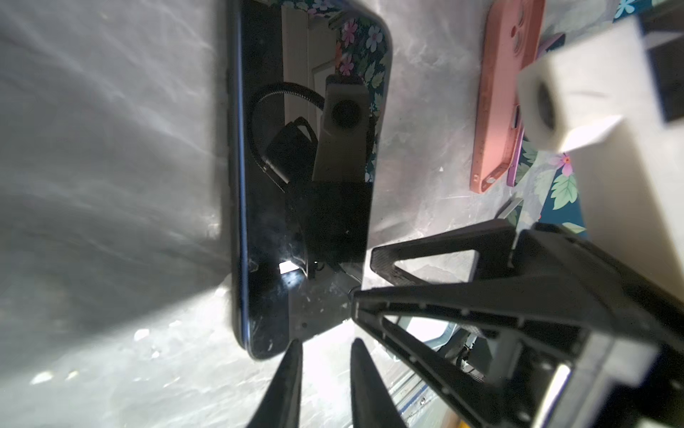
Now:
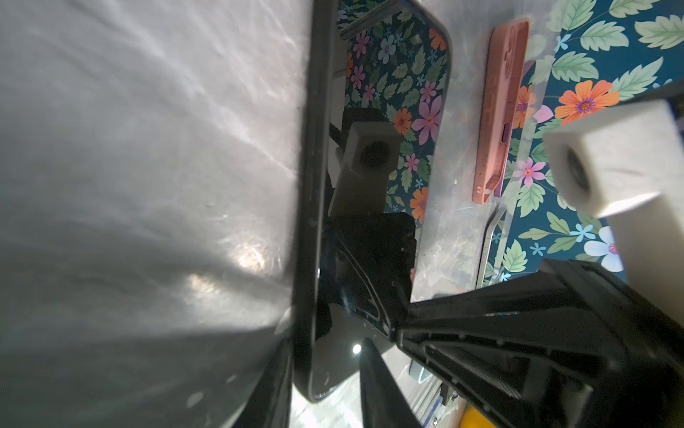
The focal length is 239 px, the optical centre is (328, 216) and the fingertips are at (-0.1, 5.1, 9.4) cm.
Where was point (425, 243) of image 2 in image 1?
[399, 229]
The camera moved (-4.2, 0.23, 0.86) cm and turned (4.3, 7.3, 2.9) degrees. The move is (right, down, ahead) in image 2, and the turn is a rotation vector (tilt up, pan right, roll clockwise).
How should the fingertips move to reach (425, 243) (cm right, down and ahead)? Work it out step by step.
Match in image 1: (399, 229)
Lens distortion: small
With the camera's turn undone = (399, 229) rotated by (-4.3, -7.3, -2.9) degrees = (368, 244)
Parallax in x = 368 − 425 = -57 px
Pixels from centre = 368 − 328 = 40 px
Depth = (focal length × move right − pixels from centre × move ahead) ÷ parallax = (239 × (-4.2) − 40 × 0.86) ÷ (-57) = (-1003.8 − 34.4) ÷ (-57) = -1038.2 ÷ (-57) = 18.2 cm
Right of the camera ≈ 7.3 cm
Down from the camera ≈ 1.9 cm
Offset = (right, down, depth) − fingertips = (7.3, 1.9, 18.2) − (-0.1, 5.1, 9.4) = (7.4, -3.2, 8.8) cm
Between the fingers? no
